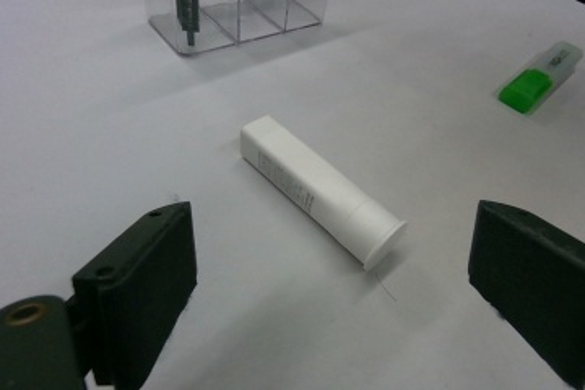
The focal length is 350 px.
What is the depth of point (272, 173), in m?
0.169
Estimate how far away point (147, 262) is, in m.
0.069
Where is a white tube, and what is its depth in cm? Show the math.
Location: (319, 190)
Endpoints: (299, 207), (334, 168)
Apparent size = √((334 - 299)² + (207 - 168)²) = 52 px
Real size ≈ 2.4 cm
Distance from the camera = focal length · real size / apparent size = 350 · 2.4 / 52 = 16.2 cm
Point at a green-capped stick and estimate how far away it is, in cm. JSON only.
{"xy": [540, 75], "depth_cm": 26.2}
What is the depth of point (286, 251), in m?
0.155
